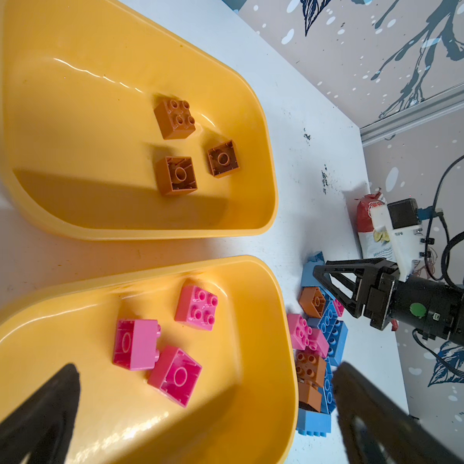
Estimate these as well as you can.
up-down alignment to the small brown lego at (172, 111), tool frame: Up 6.6 cm.
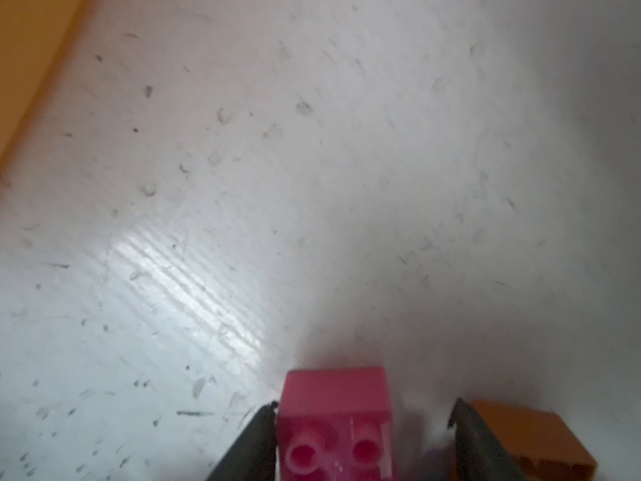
up-down alignment to the brown lego at (533, 434), tool frame: Down 1.0 cm.
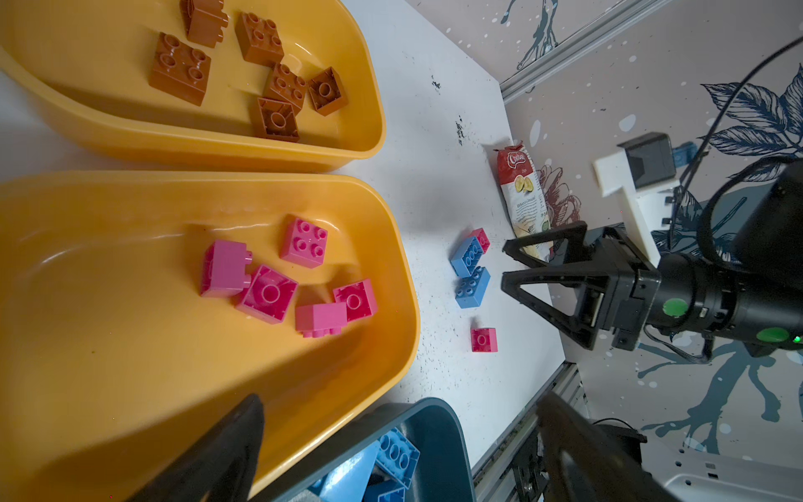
up-down alignment to the small blue lego at (397, 457), tool frame: Down 20.3 cm.
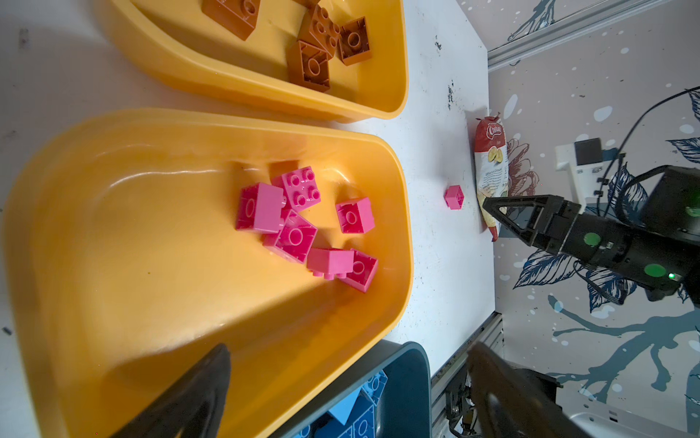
up-down alignment to the pink brick at (261, 204), tool frame: Up 1.7 cm.
